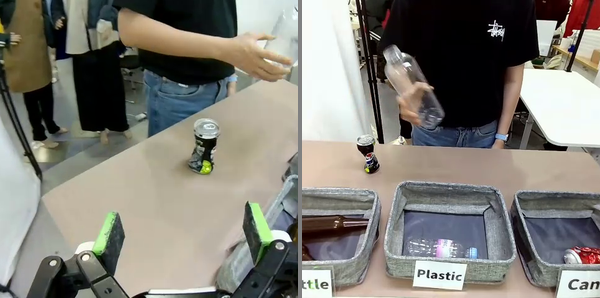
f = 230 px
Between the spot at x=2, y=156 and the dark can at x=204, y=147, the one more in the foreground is the dark can at x=204, y=147.
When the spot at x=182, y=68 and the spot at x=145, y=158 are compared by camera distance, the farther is the spot at x=182, y=68.
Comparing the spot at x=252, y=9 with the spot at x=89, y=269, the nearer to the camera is the spot at x=89, y=269.
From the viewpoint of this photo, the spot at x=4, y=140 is 44.0 inches away.
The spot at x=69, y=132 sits 83.1 inches from the camera.
